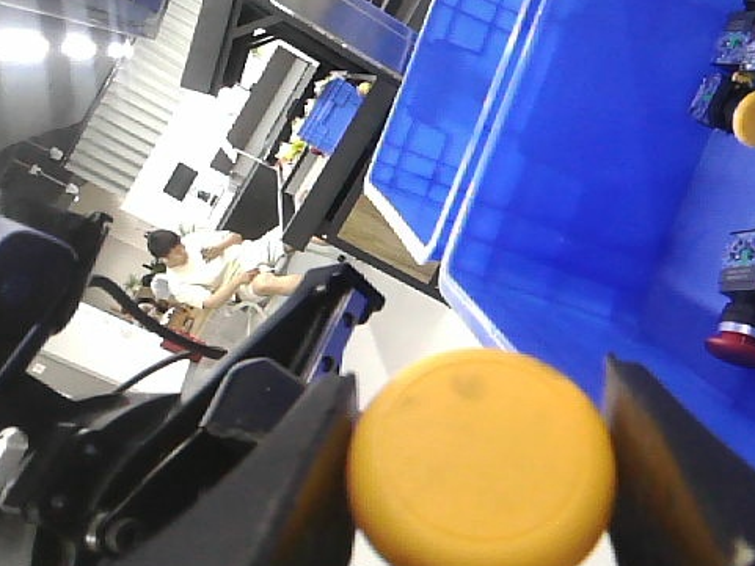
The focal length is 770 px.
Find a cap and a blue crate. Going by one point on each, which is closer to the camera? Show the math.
Cap: at (482, 486), depth ≈ 9.5 cm
Blue crate: at (628, 140), depth ≈ 56.6 cm
Compare the depths: 9.5 < 56.6
Closer to the camera: cap
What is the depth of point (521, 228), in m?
0.560
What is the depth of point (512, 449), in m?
0.099
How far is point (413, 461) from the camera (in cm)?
9.7
